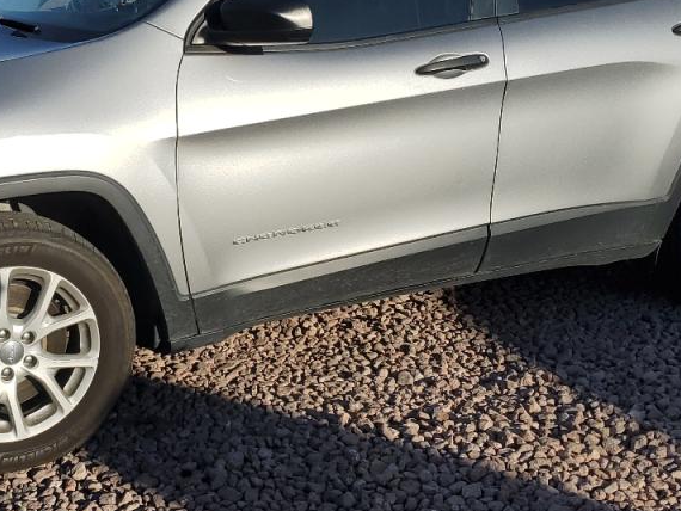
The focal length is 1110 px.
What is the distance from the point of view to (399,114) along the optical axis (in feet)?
12.6

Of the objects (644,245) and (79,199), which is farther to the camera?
(644,245)

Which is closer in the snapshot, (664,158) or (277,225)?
(277,225)

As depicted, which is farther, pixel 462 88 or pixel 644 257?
pixel 644 257

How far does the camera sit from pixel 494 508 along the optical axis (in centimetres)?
342

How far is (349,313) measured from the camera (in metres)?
4.93

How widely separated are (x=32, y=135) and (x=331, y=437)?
144 cm

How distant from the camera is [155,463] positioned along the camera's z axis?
3.63 m

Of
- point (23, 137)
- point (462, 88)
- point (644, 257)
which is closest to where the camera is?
point (23, 137)

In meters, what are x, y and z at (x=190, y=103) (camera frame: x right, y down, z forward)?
(-0.48, -0.48, 3.48)

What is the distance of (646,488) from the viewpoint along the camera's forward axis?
140 inches

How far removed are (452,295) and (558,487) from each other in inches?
66.6

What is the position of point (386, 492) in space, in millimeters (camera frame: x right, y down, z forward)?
(136, 731, 3483)

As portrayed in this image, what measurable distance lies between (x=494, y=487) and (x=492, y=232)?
1.04 meters

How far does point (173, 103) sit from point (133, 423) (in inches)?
46.5

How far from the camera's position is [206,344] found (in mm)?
3768

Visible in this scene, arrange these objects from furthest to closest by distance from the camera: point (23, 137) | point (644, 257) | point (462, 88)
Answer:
1. point (644, 257)
2. point (462, 88)
3. point (23, 137)

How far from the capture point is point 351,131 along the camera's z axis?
3.76 meters

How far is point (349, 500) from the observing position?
3421 mm

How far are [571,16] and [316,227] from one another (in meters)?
1.34

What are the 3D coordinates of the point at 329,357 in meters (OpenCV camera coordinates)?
(-0.05, 0.41, 4.46)

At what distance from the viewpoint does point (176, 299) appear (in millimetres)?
3581

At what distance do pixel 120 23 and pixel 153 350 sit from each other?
3.74 ft
